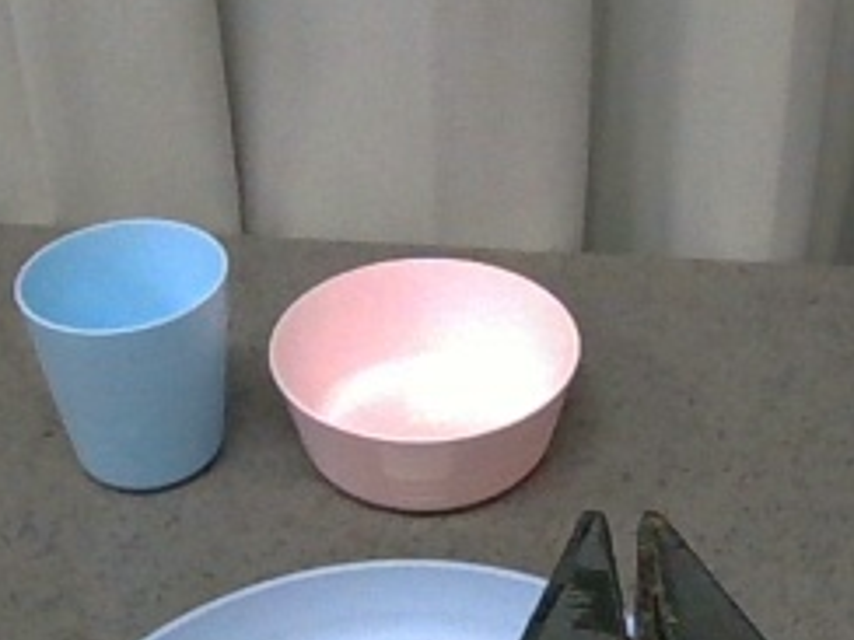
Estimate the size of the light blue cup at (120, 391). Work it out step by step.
True span ≈ 10.6 cm
Endpoints: (120, 222), (120, 487)
Span in the image = 487 - 222 = 265 px
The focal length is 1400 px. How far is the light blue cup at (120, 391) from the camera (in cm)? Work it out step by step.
Depth = focal length · true span / span in the image = 1400 · 10.6 / 265 = 56.0 cm
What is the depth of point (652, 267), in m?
0.68
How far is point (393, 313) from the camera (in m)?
0.60
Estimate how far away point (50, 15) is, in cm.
64.9
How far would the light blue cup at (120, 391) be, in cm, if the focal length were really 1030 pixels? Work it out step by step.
Depth = focal length · true span / span in the image = 1030 · 10.6 / 265 = 41.2 cm
